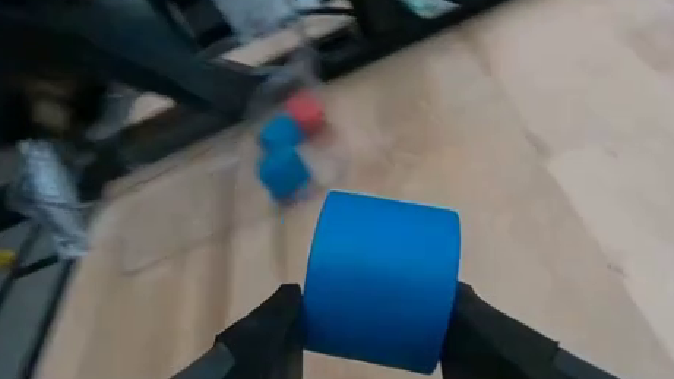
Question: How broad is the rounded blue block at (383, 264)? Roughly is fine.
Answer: The rounded blue block at (383, 264): about 3cm.

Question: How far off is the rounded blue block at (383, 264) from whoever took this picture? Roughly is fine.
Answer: 9cm, roughly.

